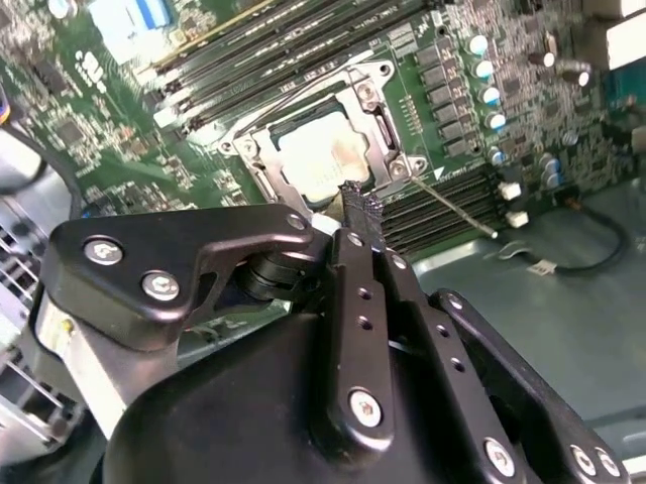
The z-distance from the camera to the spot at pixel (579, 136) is 22.1 centimeters.
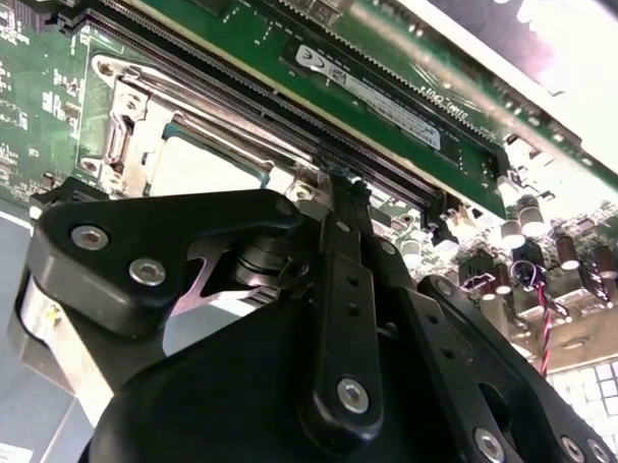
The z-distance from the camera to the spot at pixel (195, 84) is 13.2 centimeters.
